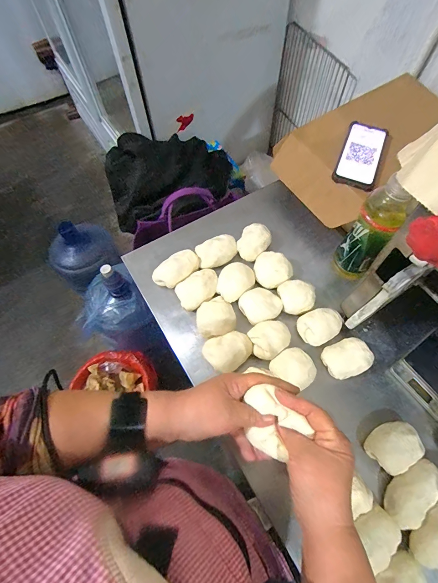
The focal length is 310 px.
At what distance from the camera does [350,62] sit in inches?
34.39

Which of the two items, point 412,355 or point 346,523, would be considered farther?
point 412,355

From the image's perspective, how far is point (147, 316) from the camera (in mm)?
1031

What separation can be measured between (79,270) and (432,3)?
1.24m

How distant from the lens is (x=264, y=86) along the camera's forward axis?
3.679 feet

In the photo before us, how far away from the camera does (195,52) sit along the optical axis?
923 mm

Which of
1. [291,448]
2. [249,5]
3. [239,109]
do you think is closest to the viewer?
[291,448]

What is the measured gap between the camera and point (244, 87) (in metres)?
1.09

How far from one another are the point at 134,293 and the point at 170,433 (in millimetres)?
734

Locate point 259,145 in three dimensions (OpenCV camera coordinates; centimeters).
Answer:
(17.4, -62.1, 130.7)

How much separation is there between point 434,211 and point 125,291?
0.91m

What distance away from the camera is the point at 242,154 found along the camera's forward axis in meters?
1.31

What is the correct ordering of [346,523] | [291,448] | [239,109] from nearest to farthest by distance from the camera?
[346,523]
[291,448]
[239,109]

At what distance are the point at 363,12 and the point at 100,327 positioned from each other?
1.18 metres

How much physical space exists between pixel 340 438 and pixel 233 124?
3.885ft

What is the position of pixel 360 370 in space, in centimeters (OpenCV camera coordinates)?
(22.6, 12.7, 48.9)

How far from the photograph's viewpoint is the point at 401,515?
409 mm

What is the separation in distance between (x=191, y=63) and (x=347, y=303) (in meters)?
0.89

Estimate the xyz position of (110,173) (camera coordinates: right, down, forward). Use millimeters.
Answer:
(-326, -358, 948)

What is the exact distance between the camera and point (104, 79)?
6.481 ft

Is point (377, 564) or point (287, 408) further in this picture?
point (377, 564)

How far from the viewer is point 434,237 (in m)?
0.26

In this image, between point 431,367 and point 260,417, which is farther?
point 431,367
